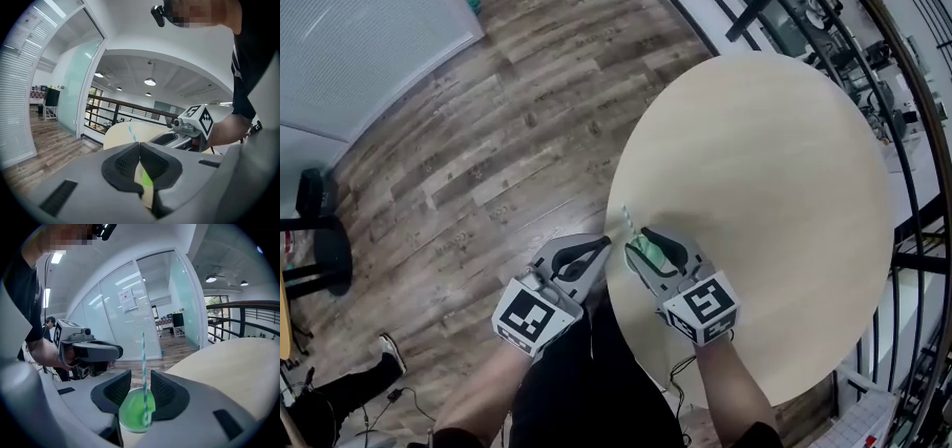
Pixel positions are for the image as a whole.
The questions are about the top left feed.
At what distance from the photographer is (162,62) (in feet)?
9.711

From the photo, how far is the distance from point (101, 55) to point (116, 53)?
0.388 meters

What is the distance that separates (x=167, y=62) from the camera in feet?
9.528

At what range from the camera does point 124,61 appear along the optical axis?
340.1cm

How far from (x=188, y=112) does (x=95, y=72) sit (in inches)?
166.06

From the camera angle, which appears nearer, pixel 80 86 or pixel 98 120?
pixel 80 86

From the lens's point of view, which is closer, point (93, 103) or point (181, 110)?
point (93, 103)

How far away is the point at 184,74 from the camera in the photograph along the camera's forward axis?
330.1 cm

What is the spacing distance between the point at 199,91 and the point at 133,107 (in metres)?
6.092

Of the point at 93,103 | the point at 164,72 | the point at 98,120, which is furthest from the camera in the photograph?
the point at 98,120

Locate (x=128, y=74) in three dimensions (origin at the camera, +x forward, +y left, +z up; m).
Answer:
(4.846, 0.924, 2.942)

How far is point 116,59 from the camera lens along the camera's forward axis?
3218 mm

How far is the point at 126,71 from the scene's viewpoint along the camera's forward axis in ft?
14.747

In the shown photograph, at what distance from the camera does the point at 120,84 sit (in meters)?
6.650

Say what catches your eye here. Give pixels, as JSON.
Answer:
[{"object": "straw", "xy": [132, 132]}]

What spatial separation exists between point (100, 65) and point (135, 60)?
2594mm

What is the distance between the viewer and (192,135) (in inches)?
4.51

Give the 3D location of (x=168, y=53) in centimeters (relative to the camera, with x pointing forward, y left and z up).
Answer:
(105.3, -60.8, 119.7)
